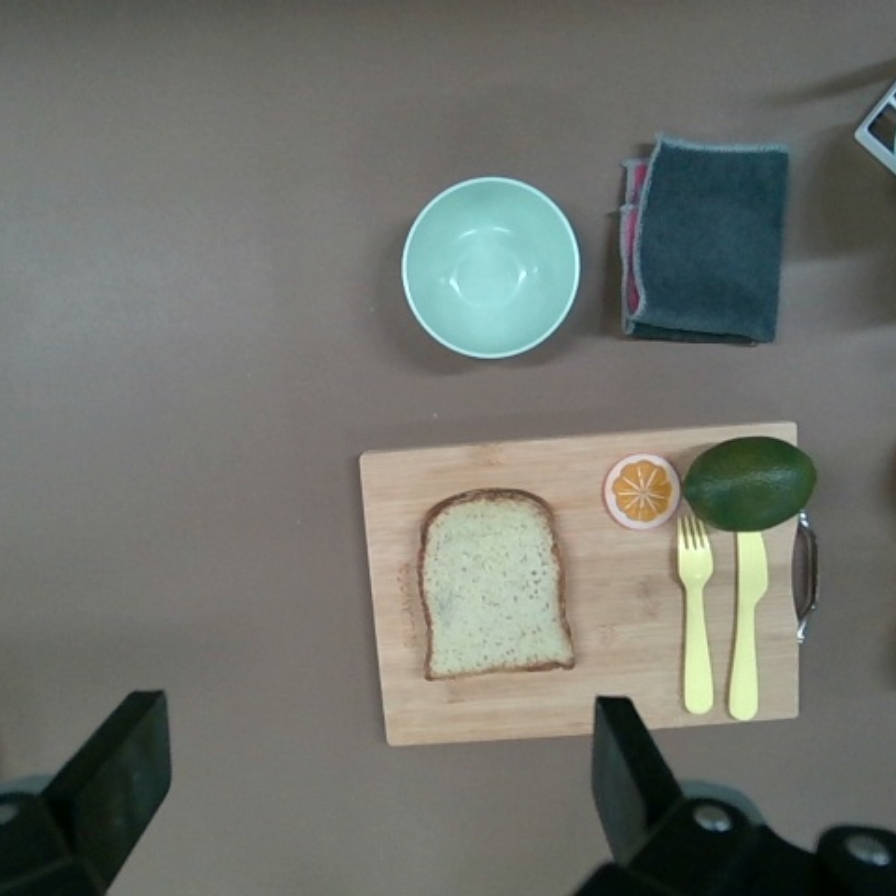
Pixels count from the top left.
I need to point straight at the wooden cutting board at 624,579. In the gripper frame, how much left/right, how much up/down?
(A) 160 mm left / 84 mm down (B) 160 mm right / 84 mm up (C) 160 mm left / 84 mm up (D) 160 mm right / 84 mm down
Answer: (D)
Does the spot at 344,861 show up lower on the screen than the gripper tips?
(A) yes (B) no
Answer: (A)
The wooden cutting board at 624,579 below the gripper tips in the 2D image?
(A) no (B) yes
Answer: (A)
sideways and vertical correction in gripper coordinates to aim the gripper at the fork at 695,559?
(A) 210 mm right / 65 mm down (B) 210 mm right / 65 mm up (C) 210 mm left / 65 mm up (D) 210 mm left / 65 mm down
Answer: (A)
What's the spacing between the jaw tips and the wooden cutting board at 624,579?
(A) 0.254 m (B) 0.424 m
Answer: (B)
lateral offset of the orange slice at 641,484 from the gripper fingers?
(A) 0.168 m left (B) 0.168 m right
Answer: (B)
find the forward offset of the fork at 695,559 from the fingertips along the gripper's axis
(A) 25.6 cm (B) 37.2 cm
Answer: (B)
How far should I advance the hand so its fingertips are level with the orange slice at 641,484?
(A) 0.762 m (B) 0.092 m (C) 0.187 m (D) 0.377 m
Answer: (D)
